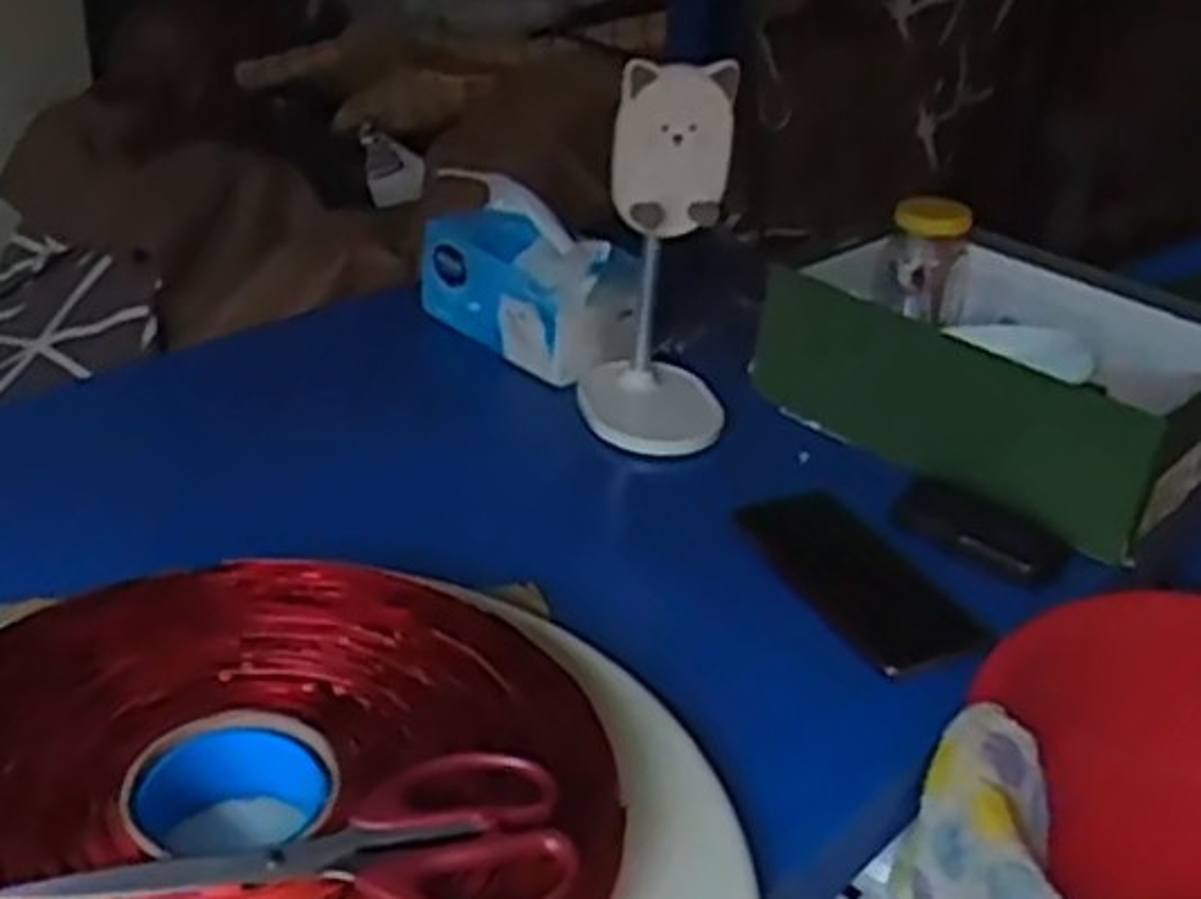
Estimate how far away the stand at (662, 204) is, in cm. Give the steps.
Edge pixels: (667, 62), (652, 457)
Actual span ~ 27.2 cm
Span in the image = sqrt((667 - 652)**2 + (457 - 62)**2) = 395 px
Focal length ~ 1250 px
Depth = focal length * actual span / span in the image = 1250 * 27.2 / 395 = 86.1 cm
